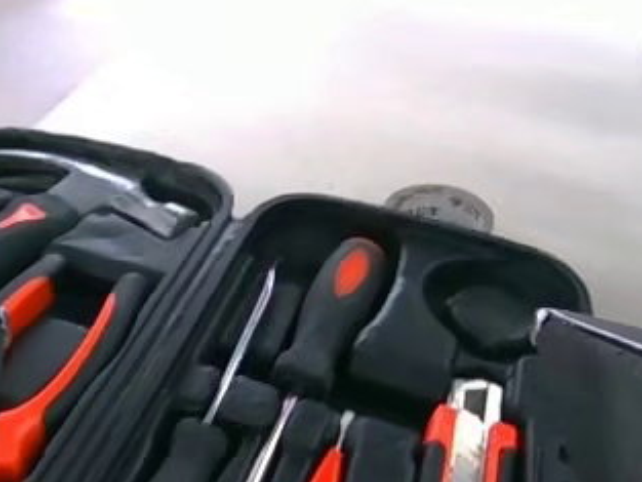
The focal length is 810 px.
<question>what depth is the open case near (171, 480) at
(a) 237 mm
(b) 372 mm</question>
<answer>a</answer>
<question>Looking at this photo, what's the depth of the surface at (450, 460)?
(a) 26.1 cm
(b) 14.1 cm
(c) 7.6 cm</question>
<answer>a</answer>
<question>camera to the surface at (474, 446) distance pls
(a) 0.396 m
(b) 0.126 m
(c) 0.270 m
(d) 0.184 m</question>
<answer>c</answer>
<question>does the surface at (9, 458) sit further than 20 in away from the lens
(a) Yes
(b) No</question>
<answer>b</answer>
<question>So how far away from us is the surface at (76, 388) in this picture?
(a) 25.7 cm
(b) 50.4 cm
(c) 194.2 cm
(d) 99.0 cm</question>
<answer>a</answer>
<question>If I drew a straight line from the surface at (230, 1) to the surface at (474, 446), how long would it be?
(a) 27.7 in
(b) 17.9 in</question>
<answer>b</answer>
